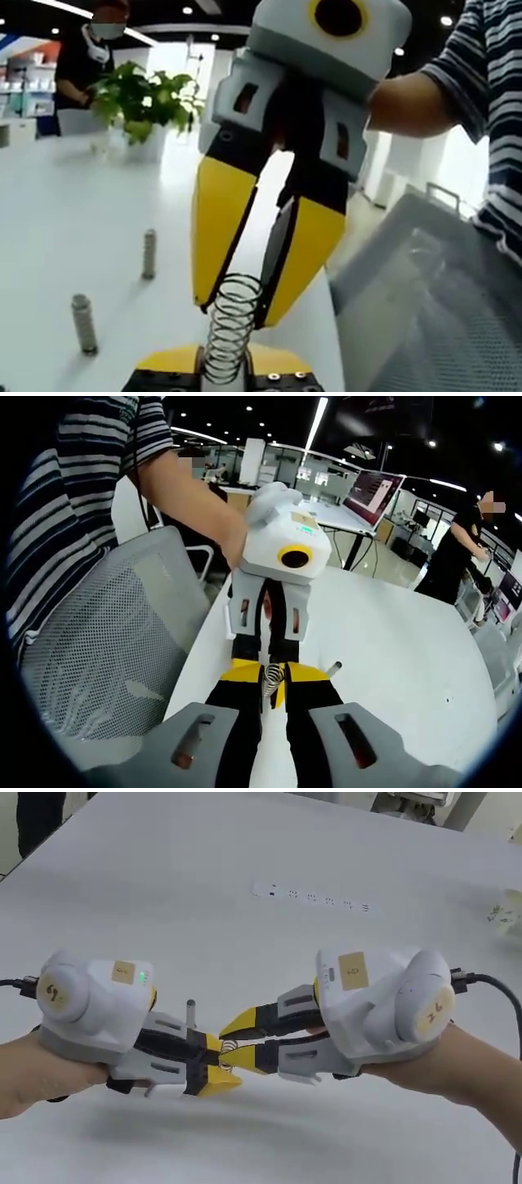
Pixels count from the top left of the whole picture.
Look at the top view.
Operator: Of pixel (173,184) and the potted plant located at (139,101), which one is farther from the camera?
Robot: The farther one is the potted plant located at (139,101).
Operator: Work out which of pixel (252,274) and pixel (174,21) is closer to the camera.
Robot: Pixel (252,274), I think.
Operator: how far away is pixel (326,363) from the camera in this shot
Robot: About 20.5 centimetres from the camera.
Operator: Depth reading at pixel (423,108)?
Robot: It's 27.8 centimetres away.
